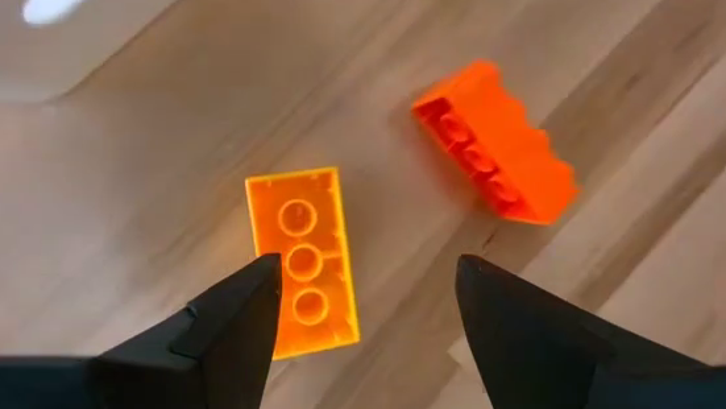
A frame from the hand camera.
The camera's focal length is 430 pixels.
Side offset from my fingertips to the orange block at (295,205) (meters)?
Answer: 0.025 left
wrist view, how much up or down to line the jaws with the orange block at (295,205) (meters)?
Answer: 0.005 up
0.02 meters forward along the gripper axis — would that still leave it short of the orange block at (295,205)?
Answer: yes
